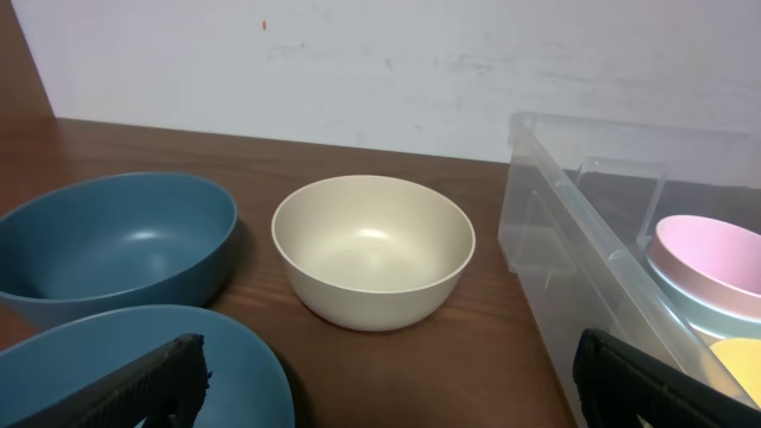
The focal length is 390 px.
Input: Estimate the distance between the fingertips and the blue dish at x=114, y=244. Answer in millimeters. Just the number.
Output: 362
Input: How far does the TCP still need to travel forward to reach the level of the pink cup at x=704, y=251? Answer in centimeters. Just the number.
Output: 13.9
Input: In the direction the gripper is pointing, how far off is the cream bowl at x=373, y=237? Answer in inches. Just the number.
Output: 10.9
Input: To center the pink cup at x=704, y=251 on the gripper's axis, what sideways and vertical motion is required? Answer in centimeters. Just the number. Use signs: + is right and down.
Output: [20.6, 5.7]
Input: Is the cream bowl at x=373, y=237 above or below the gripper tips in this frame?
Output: above
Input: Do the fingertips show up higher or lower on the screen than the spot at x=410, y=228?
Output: lower
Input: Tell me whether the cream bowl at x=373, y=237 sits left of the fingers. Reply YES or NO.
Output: YES
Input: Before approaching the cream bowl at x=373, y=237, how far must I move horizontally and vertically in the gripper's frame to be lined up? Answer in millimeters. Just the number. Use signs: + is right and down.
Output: [-10, 125]
